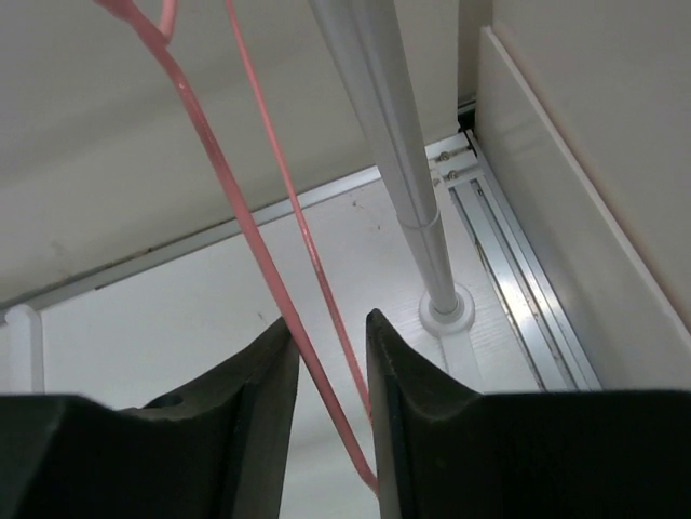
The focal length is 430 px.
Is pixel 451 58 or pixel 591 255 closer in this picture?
pixel 591 255

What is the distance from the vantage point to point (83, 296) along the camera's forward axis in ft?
1.896

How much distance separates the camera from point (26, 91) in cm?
35.2

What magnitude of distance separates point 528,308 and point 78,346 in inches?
21.98

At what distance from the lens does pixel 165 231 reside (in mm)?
573

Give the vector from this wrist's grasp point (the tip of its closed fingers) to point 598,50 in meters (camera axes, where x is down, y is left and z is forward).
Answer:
(-0.152, -0.162, 0.114)

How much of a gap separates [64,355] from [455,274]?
1.667ft

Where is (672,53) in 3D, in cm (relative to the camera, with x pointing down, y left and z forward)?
(-10.4, -16.2, 21.1)

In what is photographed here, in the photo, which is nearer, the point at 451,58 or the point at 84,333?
the point at 451,58

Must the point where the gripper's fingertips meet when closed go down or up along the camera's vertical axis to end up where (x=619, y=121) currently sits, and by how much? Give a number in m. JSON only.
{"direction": "up", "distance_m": 0.109}

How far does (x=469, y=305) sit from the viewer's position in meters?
0.437

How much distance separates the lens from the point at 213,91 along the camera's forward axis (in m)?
0.400

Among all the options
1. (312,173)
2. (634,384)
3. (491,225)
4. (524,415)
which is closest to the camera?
(524,415)

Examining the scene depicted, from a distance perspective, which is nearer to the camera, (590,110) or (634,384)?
(590,110)

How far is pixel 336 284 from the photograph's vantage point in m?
0.507

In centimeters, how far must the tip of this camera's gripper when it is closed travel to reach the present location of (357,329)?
33.9

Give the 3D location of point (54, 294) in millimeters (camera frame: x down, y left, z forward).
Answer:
(45, 410, 591)

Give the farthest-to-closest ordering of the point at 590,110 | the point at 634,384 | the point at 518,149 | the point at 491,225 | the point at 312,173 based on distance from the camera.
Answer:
the point at 312,173 > the point at 491,225 > the point at 518,149 > the point at 634,384 > the point at 590,110

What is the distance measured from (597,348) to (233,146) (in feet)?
1.391

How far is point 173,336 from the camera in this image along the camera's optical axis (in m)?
0.528

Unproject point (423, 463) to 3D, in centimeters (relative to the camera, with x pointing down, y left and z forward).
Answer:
(2.4, -0.9, 5.0)

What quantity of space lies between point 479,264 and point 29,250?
0.552 meters

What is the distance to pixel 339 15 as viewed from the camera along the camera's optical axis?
0.340 feet

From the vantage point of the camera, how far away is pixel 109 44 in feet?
1.105

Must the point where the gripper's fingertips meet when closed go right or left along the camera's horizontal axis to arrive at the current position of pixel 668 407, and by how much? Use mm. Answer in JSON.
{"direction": "right", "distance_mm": 30}

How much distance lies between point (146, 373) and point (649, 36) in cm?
56.3

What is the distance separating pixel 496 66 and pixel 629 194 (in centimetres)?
20.2
